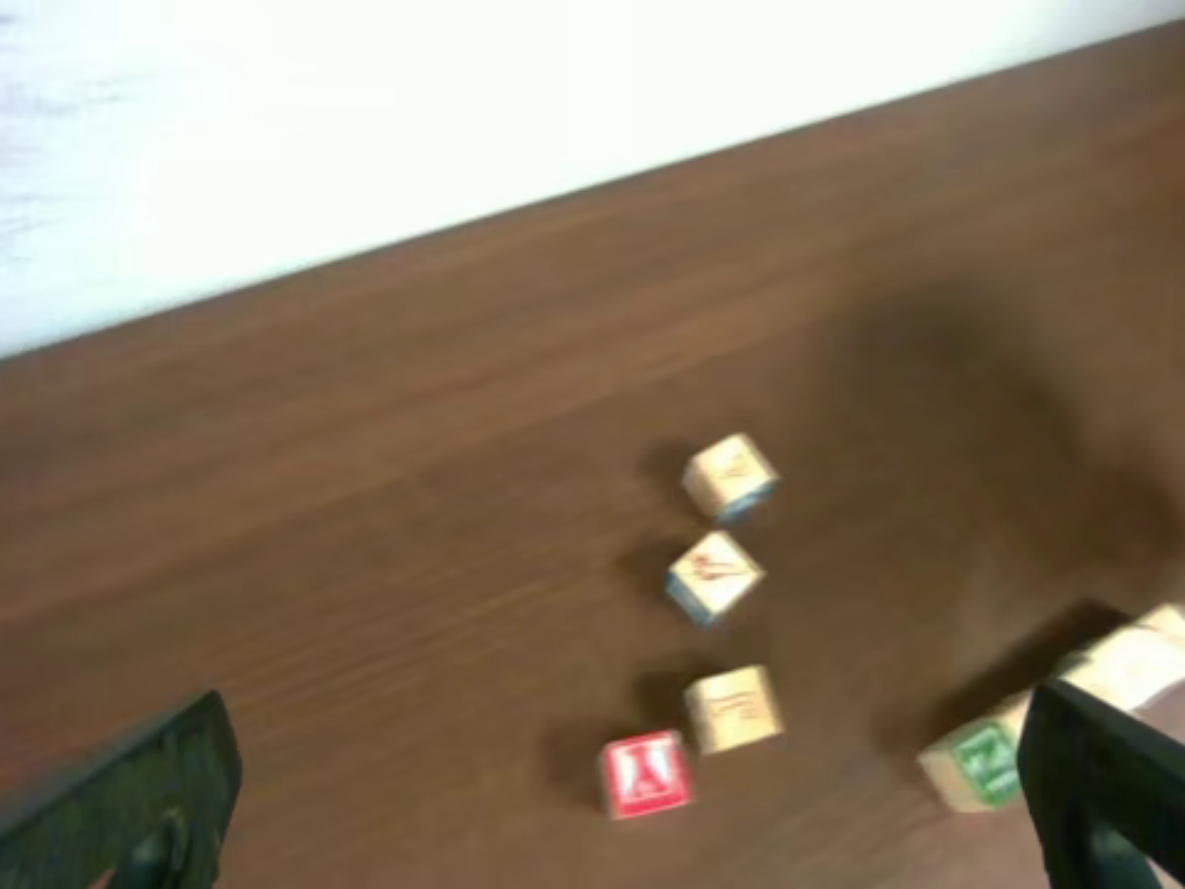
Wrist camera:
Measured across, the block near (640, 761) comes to 1.4 in.
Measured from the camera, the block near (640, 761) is 13.5 in away.
